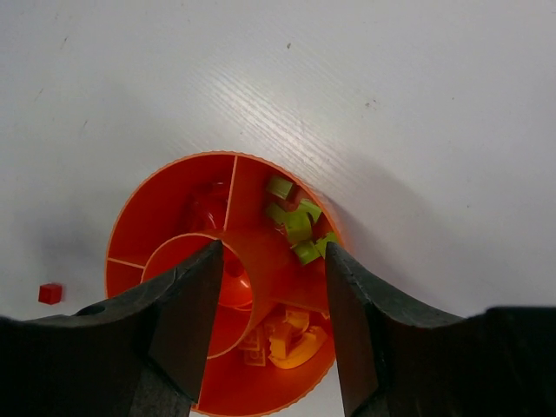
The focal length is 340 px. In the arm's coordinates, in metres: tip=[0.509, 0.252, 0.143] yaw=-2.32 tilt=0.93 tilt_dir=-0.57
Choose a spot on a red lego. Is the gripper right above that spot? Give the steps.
Red lego: pixel (49, 291)
Going straight down, the gripper lands at: (307, 238)
Gap right in the image ≈ -0.256 m
Gap up in the image ≈ -0.057 m
Image right, in the arm's axes = (cos(yaw), sin(yaw)) = (cos(-2.32), sin(-2.32)) = (-0.681, -0.732)
Image up, in the arm's axes = (-sin(yaw), cos(yaw)) = (0.732, -0.681)
Move = gap right × image right + gap up × image up = -0.256 × (-0.681, -0.732) + (-0.057) × (0.732, -0.681) = (0.133, 0.226) m
Target = tip + move = (0.509, 0.252) + (0.133, 0.226) = (0.642, 0.478) m
Distance to move = √(0.133² + 0.226²) = 0.262 m
Lined up (within 0.02 m)? 0.262 ≥ 0.02, so no
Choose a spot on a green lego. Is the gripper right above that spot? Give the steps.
Green lego: pixel (281, 187)
Going straight down, the gripper lands at: (307, 238)
Gap right in the image ≈ -0.017 m
Gap up in the image ≈ 0.035 m
Image right, in the arm's axes = (cos(yaw), sin(yaw)) = (cos(-2.32), sin(-2.32)) = (-0.681, -0.732)
Image up, in the arm's axes = (-sin(yaw), cos(yaw)) = (0.732, -0.681)
Move = gap right × image right + gap up × image up = -0.017 × (-0.681, -0.732) + 0.035 × (0.732, -0.681) = (0.037, -0.011) m
Target = tip + move = (0.509, 0.252) + (0.037, -0.011) = (0.546, 0.241) m
Distance to move = √(0.037² + (-0.011)²) = 0.039 m
Lined up (within 0.02 m)? 0.039 ≥ 0.02, so no
